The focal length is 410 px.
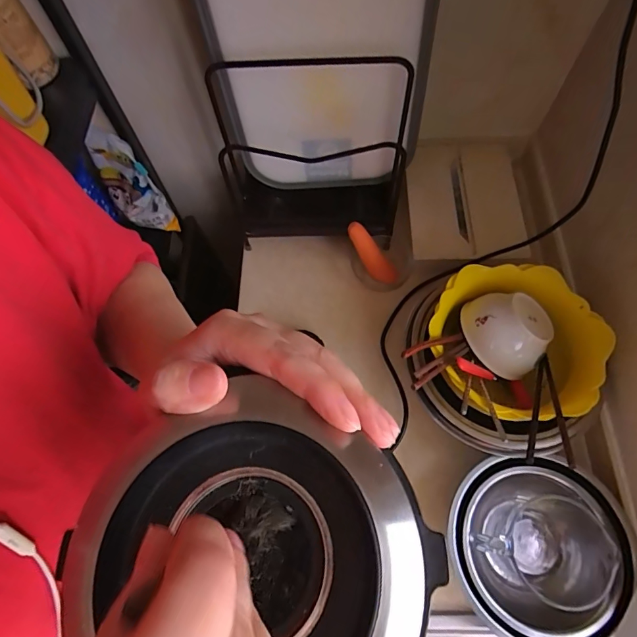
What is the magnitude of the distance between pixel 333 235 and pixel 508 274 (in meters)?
0.294

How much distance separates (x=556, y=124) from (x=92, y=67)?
0.793m

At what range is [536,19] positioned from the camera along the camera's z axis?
725mm

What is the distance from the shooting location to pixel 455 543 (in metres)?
0.535

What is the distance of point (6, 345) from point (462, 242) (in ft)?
2.137

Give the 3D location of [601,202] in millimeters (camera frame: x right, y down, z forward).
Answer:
(440, -180, 644)

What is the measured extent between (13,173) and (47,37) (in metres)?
0.567

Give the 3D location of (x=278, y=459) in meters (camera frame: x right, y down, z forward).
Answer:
(-0.017, 0.062, 0.182)

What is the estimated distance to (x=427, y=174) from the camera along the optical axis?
75.6 centimetres

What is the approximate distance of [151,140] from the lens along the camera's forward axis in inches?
33.96

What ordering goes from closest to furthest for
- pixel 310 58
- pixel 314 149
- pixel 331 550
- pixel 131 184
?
pixel 331 550
pixel 310 58
pixel 314 149
pixel 131 184

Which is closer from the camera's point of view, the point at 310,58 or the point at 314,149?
the point at 310,58

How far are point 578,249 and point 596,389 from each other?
303 millimetres

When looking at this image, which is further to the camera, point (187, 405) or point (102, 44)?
point (102, 44)

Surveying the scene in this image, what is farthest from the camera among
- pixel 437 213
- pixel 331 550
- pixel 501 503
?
pixel 437 213

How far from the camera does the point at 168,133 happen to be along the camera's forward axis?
0.820m

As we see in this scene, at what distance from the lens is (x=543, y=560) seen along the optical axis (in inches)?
21.96

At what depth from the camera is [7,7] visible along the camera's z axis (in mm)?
544

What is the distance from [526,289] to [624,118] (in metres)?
0.250

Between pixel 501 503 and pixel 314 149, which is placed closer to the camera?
pixel 501 503

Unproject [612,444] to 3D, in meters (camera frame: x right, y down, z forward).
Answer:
(0.396, 0.170, 0.558)

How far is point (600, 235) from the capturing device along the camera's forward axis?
0.671 m

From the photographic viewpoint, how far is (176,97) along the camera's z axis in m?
0.730
